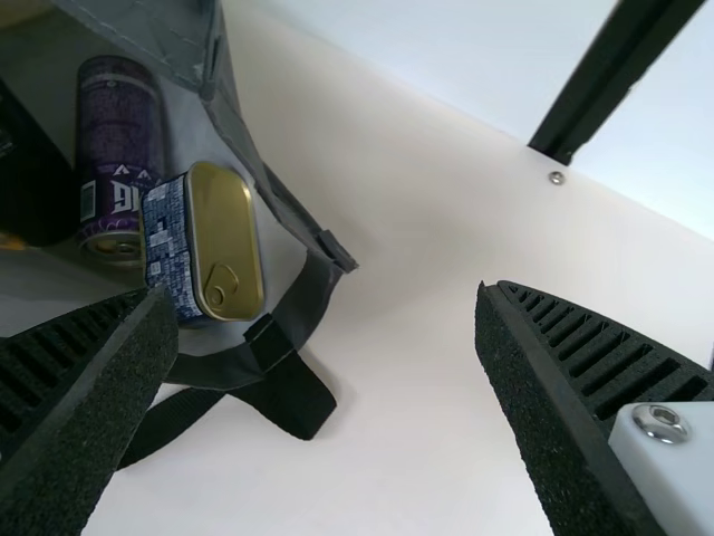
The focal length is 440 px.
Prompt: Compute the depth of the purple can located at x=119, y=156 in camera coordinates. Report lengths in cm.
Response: 28.9

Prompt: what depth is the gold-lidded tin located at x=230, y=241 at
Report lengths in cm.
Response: 28.3

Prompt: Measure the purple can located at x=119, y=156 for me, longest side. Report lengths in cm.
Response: 15.4

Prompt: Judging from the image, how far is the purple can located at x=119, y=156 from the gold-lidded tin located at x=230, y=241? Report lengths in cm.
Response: 9.5

